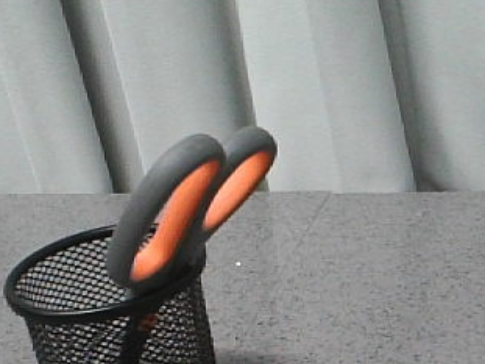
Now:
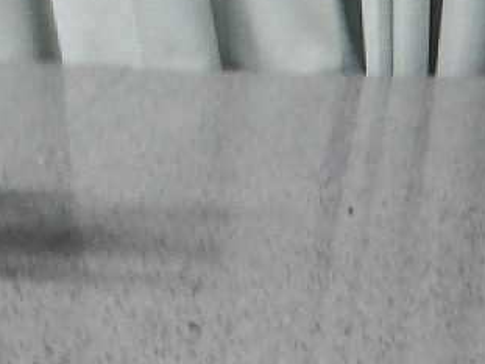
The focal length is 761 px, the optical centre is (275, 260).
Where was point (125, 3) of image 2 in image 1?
[325, 138]
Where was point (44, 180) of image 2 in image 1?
[270, 340]
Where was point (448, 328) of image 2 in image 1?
out of view
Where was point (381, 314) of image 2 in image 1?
out of view
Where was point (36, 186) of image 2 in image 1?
[265, 348]
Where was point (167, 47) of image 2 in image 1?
[364, 173]
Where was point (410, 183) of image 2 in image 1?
out of view
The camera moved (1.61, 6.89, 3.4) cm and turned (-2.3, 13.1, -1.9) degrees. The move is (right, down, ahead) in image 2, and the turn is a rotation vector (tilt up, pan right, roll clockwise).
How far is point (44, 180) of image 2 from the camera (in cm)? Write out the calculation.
Match in image 1: (270, 340)
Lens distortion: small
Without the rotation = (270, 340) rotated by (2.3, -13.1, 1.9) degrees = (91, 308)
Parallax in y = 308 - 180 = 128 px
Pixels from centre = 308 - 260 = 48 px
Depth = (focal length * move down - pixels from centre * move ahead) / parallax = (761 * 6.89 - 48 * 3.4) / 128 = (5243.29 - 163.2) / 128 = 5080.09 / 128 = 39.7 cm
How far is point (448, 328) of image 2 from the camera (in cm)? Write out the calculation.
Match in image 1: out of view, so can't triangulate
Estimated depth: about 27.5 cm
